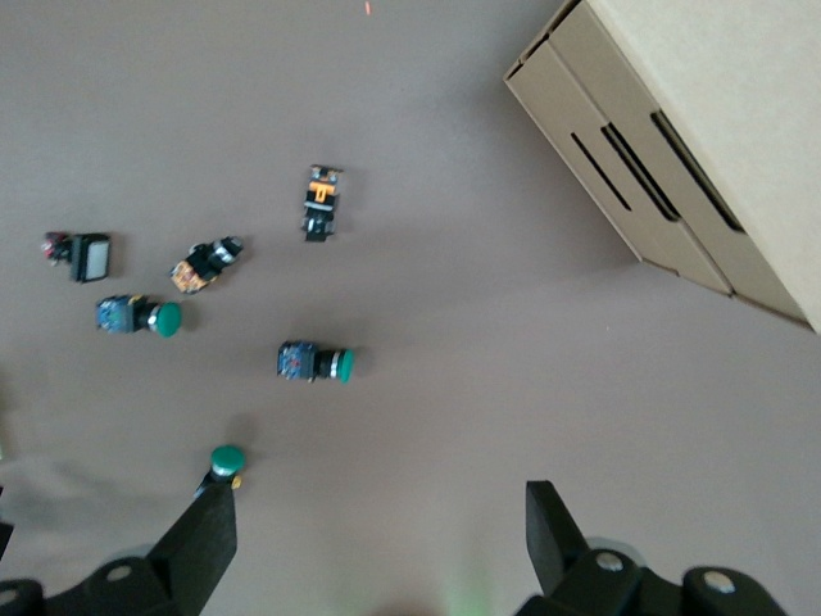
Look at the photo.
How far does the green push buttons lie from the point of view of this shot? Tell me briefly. The estimated depth of the green push buttons from the camera is 0.549 meters.
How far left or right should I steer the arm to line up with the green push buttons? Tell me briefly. Laterally, the green push buttons lies away from the gripper tips by 0.095 meters left.
